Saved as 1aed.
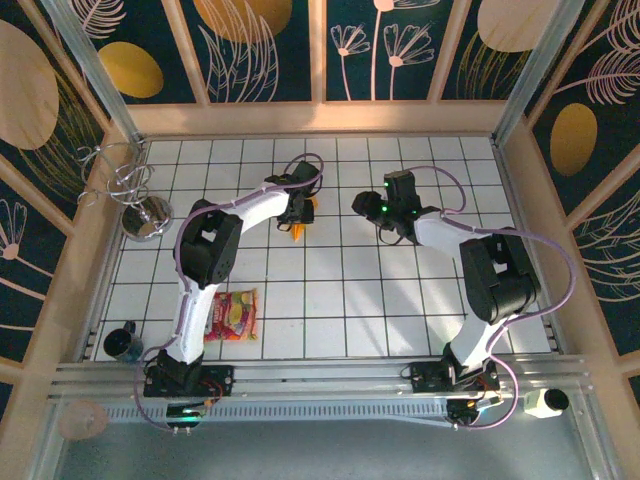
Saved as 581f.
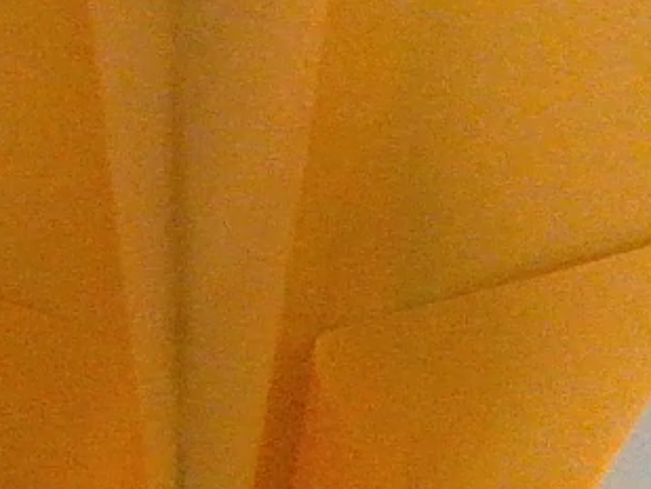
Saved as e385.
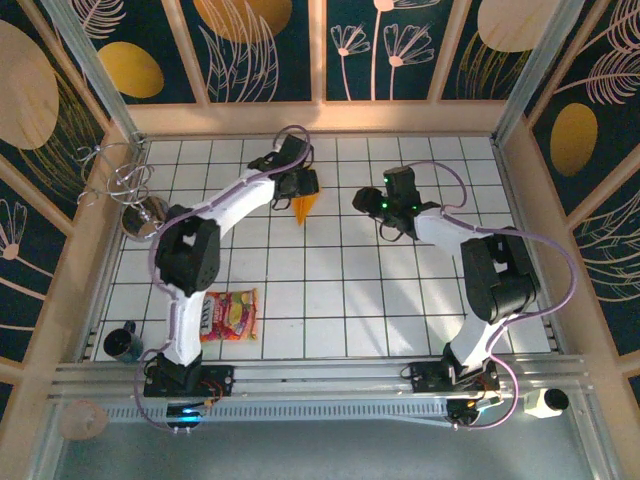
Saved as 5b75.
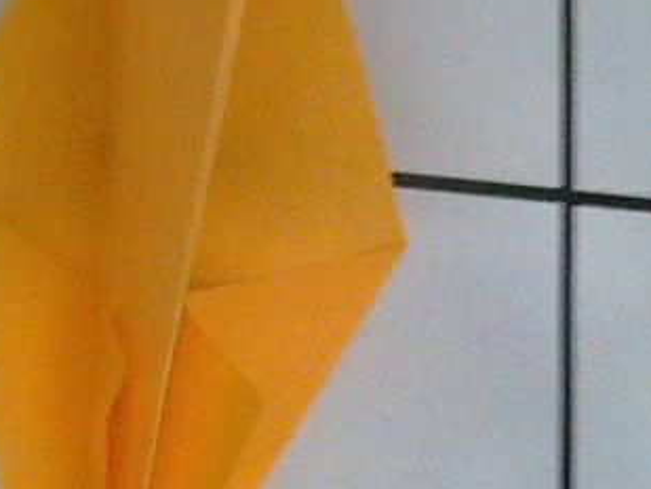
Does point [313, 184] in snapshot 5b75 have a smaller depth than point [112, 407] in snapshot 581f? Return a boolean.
false

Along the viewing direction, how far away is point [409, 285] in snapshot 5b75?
around 20.6 centimetres

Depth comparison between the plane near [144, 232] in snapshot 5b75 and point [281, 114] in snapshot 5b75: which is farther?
point [281, 114] in snapshot 5b75

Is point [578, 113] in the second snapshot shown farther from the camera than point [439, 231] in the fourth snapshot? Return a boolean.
false

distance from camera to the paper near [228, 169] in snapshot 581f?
around 8.2 centimetres

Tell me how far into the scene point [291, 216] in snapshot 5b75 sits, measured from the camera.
around 19.3 centimetres

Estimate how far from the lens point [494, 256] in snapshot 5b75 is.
around 21.5 centimetres

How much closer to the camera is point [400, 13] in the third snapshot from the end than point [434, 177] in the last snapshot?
12.8 centimetres

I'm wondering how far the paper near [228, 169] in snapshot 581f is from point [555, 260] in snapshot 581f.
around 3.4 centimetres

